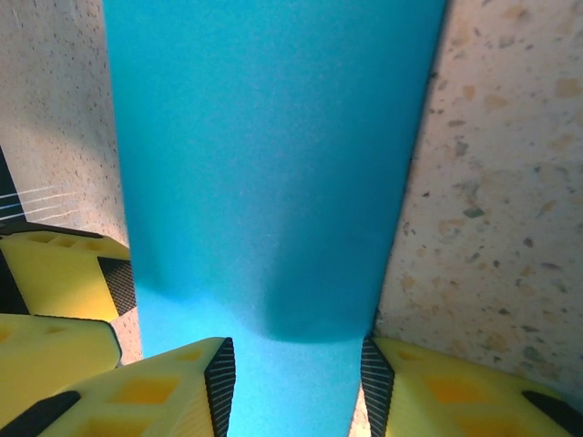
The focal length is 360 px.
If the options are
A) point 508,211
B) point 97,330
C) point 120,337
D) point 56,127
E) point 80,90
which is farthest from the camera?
point 120,337

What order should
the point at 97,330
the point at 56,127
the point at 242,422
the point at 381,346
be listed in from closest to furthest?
the point at 381,346
the point at 97,330
the point at 242,422
the point at 56,127

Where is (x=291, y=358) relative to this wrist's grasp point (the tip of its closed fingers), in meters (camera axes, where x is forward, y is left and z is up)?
(0.013, 0.002, -0.006)

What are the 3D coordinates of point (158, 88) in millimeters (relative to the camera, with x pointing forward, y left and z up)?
(104, 39, 39)

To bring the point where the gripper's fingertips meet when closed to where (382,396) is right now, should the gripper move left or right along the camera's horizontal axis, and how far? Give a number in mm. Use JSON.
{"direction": "right", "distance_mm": 17}

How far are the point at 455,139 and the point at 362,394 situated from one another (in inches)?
2.83

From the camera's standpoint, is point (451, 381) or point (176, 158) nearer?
point (451, 381)

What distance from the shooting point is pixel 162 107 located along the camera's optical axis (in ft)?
0.347

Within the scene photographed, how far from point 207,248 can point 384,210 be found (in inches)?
2.41

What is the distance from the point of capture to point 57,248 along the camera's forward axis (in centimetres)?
14.9

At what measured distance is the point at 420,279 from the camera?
0.077 m

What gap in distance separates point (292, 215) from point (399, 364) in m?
0.041

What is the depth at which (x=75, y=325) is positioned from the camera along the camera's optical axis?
102mm

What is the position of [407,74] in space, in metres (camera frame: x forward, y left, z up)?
(0.063, -0.020, 0.026)

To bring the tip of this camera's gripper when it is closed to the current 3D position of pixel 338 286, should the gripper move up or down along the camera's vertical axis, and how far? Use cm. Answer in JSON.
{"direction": "up", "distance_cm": 1.9}

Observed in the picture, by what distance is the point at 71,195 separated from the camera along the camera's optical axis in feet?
0.945

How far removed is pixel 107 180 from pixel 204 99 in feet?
0.469

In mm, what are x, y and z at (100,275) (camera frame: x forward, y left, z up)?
(152, 82, -23)

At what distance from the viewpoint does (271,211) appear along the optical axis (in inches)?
3.61

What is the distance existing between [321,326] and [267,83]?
0.063m

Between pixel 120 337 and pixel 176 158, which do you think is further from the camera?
pixel 120 337

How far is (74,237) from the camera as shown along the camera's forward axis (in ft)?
0.536

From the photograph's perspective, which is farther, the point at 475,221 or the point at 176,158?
the point at 176,158

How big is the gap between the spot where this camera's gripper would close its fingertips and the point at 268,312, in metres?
0.017

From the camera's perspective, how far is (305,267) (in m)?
0.091

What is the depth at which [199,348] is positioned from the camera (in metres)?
0.081
